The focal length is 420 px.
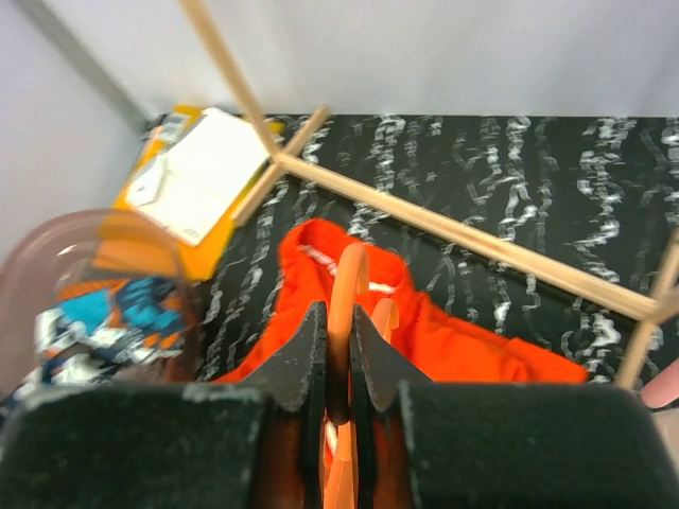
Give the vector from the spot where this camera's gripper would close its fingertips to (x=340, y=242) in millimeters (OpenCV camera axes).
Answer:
(-4, -44, 462)

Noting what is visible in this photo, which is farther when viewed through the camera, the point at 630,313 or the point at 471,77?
the point at 471,77

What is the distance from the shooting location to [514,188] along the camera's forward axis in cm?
63.4

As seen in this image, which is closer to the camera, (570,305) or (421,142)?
(570,305)

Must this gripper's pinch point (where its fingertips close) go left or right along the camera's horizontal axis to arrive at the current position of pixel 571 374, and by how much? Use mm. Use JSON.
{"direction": "right", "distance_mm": 268}

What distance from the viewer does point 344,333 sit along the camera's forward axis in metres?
0.12

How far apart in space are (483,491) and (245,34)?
74.7cm

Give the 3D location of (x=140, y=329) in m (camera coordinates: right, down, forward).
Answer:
(-0.239, 0.082, 0.486)

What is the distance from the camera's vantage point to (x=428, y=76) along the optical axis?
0.66 metres

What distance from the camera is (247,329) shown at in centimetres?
62.8

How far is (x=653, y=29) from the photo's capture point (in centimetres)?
52.0

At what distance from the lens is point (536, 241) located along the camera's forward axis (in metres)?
0.59

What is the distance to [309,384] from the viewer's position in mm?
79

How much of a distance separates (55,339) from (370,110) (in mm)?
603

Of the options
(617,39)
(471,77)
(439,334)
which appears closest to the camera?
(439,334)

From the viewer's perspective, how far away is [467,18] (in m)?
0.56

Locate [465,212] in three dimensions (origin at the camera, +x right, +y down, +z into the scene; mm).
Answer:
(186, -71, 634)

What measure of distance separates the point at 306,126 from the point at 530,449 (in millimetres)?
770

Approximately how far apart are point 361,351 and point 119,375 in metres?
0.53

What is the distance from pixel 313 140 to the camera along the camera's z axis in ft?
2.50

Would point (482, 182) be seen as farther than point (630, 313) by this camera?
Yes

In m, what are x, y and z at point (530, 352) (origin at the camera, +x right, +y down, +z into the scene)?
(0.232, 0.116, 0.511)

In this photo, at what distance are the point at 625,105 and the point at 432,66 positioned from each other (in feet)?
0.99

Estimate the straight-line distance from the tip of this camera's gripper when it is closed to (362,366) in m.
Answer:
0.06

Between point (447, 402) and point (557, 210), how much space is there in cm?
65.1

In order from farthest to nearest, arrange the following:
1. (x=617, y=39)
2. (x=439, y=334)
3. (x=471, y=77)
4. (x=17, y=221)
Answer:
1. (x=17, y=221)
2. (x=471, y=77)
3. (x=617, y=39)
4. (x=439, y=334)

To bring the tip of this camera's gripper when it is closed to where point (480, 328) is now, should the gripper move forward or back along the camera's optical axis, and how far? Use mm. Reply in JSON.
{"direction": "forward", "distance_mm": 404}
